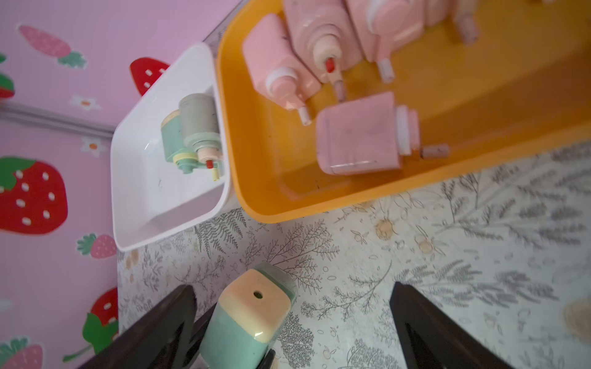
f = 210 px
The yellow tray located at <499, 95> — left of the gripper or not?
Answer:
no
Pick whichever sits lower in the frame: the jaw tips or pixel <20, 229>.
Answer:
the jaw tips
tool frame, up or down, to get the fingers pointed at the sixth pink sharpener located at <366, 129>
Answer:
up
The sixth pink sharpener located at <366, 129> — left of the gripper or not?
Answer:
no
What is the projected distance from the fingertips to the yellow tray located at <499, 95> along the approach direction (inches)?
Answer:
5.0
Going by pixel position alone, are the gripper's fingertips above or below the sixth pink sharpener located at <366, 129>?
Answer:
below
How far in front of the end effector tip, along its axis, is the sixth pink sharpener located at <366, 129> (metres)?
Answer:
0.093
